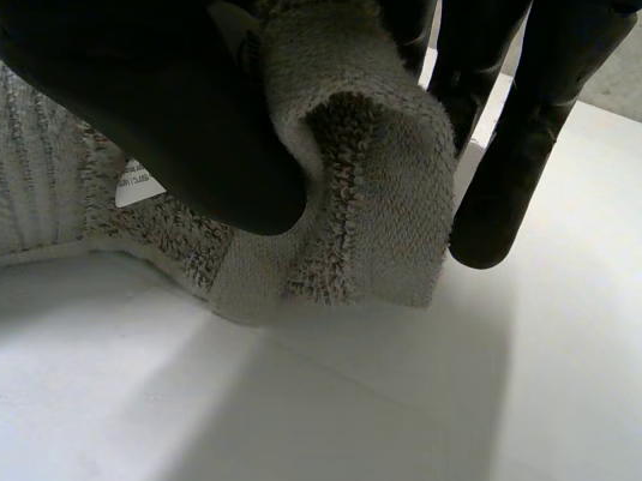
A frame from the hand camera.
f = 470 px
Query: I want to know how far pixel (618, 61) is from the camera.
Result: Roughly 526 millimetres.
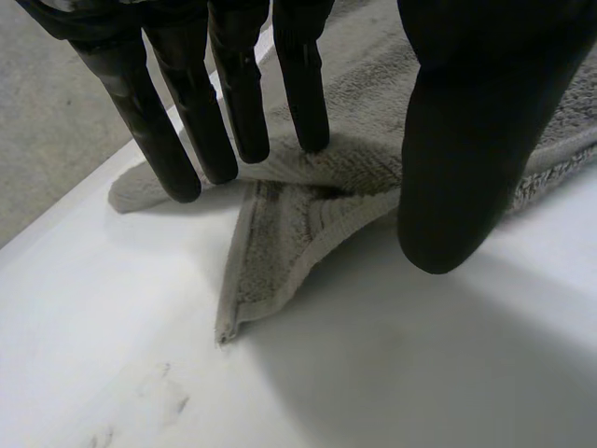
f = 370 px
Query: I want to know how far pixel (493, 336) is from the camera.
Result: Roughly 115 millimetres.
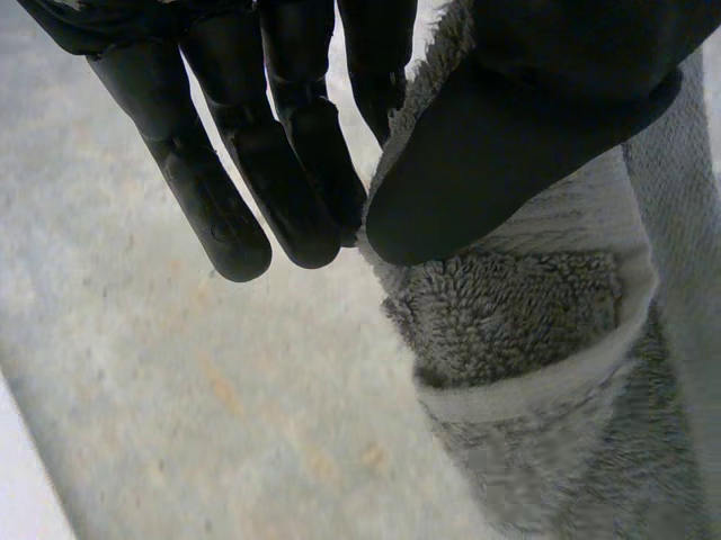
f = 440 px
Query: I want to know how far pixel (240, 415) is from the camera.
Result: Roughly 545 millimetres.
